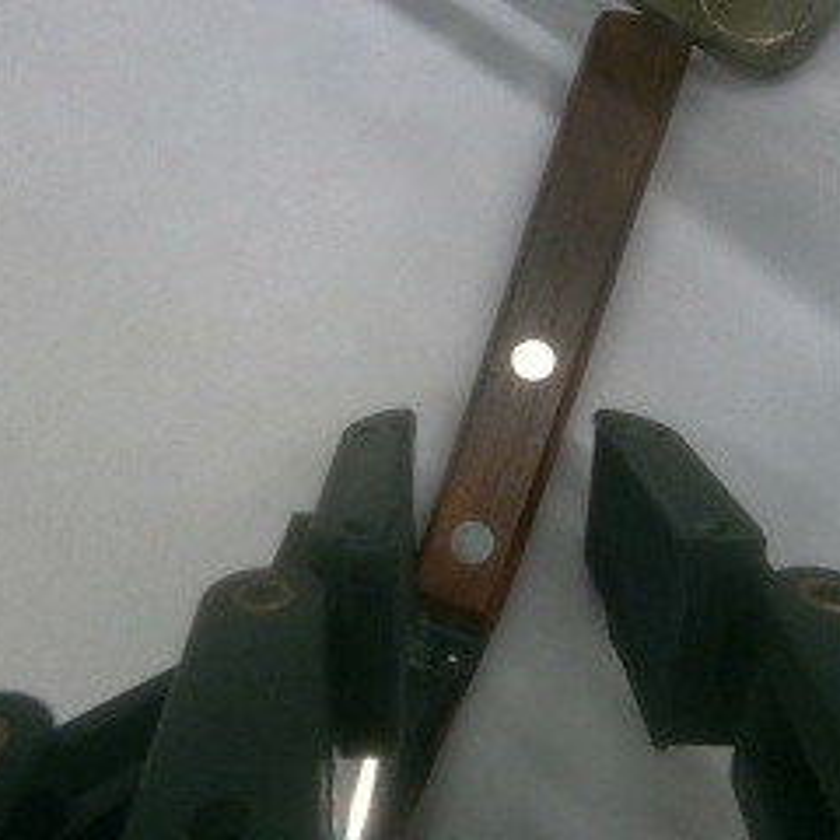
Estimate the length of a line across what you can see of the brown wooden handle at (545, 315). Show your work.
Real size ≈ 1.3 cm
Endpoints: (504, 302), (594, 332)
Apparent size = √((594 − 504)² + (332 − 302)²) = 95 px
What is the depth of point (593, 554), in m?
0.109
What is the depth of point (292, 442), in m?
0.116
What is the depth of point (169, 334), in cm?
12.1
